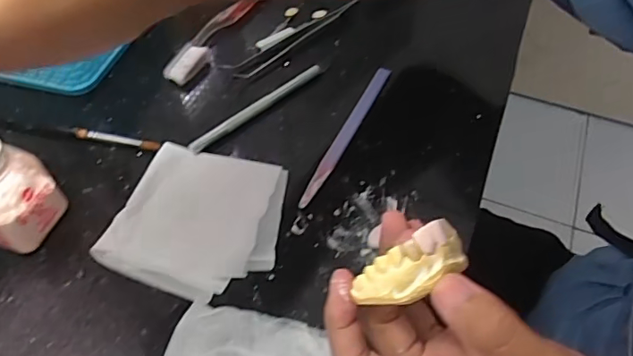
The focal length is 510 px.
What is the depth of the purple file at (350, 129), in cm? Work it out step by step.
Edge pixels: (387, 68), (299, 209)
True size ≈ 11.4 cm
Apparent size = √((387 − 299)² + (209 − 68)²) = 166 px
Depth = focal length × true size / apparent size = 510 × 11.4 / 166 = 35.0 cm
